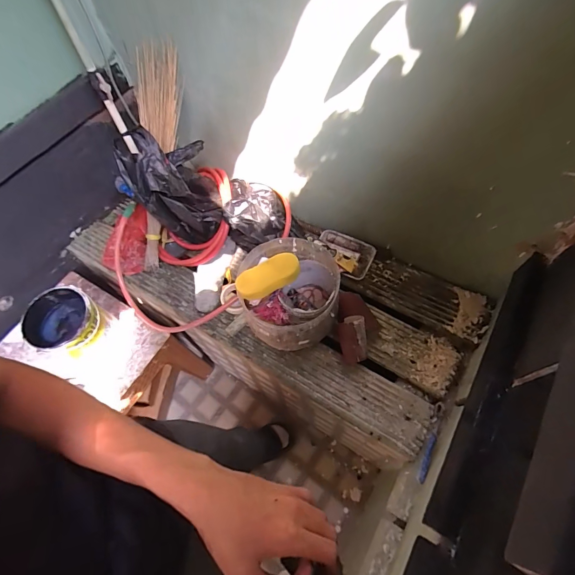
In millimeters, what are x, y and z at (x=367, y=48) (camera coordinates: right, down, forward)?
(141, -424, 623)

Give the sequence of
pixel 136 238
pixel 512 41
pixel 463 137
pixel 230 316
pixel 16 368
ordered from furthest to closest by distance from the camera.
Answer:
1. pixel 136 238
2. pixel 230 316
3. pixel 463 137
4. pixel 512 41
5. pixel 16 368

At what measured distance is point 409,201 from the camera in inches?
35.15

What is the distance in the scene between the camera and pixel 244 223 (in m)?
0.987

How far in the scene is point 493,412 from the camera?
24.53 inches

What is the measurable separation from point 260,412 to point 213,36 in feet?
4.060

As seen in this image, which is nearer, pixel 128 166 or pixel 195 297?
pixel 128 166

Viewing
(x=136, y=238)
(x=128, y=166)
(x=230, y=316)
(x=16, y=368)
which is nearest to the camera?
(x=16, y=368)

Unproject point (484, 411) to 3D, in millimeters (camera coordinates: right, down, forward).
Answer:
(358, 224, 638)

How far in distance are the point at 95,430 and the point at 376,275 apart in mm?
837

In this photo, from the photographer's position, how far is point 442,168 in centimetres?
75.6

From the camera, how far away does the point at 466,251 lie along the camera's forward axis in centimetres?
89.5

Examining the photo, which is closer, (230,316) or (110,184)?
(230,316)

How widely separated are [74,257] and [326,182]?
88.6cm

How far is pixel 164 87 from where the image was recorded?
97.1 centimetres

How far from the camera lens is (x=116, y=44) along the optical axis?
3.066 feet

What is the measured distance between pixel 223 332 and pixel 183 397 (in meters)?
0.626

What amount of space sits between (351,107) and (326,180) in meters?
0.240

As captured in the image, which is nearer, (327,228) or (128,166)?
(128,166)

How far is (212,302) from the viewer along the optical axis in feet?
3.310

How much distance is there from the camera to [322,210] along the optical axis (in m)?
1.069

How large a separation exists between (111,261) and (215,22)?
0.718 meters

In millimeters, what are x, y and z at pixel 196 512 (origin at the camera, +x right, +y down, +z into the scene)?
(-82, 204, 317)
